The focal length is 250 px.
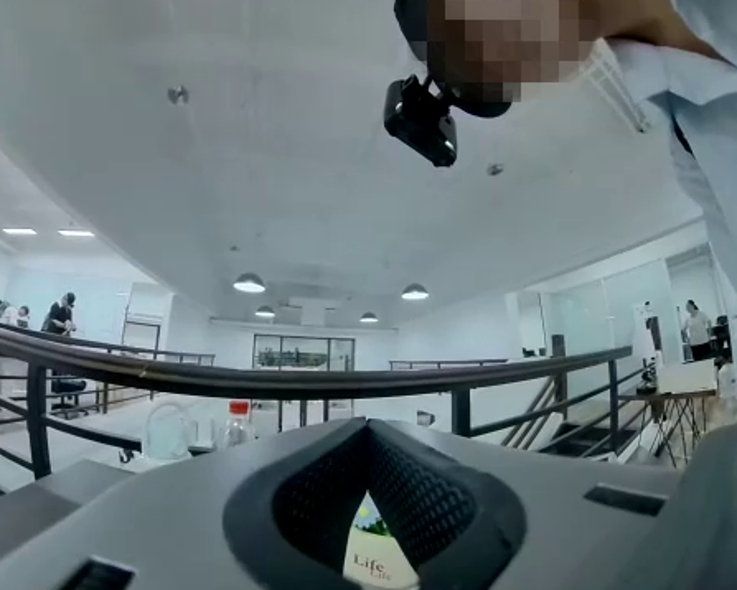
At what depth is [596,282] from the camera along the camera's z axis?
4.217 m

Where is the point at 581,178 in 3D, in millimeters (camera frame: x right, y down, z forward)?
(3129, -1726, 2796)

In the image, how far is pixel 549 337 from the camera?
489.5cm

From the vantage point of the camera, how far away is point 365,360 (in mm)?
7332

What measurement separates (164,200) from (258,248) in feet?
8.321

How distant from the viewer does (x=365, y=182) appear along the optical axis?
11.765 ft

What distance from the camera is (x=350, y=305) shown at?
744.6 centimetres

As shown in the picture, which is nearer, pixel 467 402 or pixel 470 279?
pixel 467 402

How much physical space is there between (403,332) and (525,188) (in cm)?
575.1

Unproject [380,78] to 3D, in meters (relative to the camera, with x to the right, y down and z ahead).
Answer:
(0.102, -2.175, 2.031)

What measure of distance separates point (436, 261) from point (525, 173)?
10.382 feet

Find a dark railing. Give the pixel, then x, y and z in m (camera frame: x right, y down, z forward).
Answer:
[340, 379], at (-0.080, 0.241, 0.686)

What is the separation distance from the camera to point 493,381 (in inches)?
33.57

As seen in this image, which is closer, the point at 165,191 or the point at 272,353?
the point at 165,191

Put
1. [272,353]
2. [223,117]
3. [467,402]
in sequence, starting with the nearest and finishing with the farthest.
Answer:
1. [467,402]
2. [223,117]
3. [272,353]

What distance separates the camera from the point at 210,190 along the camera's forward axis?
138.11 inches

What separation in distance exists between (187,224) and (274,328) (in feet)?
13.163

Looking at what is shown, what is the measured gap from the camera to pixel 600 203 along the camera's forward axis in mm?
2565
